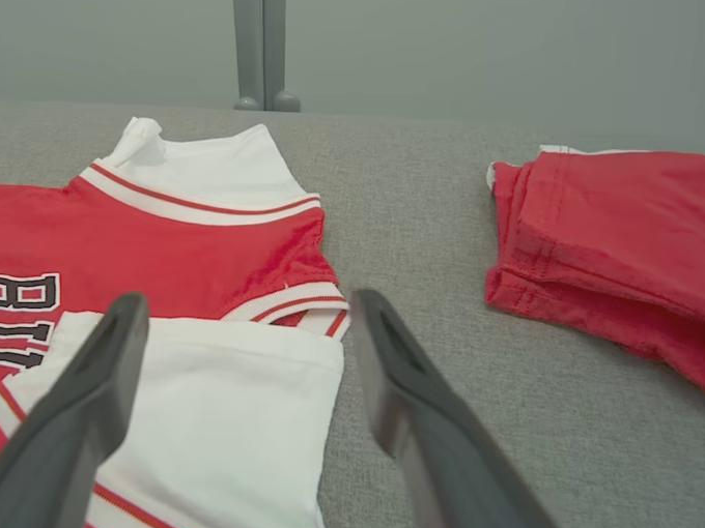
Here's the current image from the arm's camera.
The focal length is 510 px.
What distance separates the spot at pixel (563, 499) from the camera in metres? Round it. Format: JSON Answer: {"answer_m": 0.21}
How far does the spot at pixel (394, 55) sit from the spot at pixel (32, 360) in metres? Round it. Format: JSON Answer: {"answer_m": 0.63}
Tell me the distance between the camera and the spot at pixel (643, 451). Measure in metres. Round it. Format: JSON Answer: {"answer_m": 0.23}
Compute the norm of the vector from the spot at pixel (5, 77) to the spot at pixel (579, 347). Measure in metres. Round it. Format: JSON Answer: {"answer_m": 0.84}
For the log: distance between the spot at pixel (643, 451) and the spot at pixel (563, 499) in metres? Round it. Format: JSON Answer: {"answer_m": 0.04}
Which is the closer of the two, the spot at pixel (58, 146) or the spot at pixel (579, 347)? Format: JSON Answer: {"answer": "spot at pixel (579, 347)"}
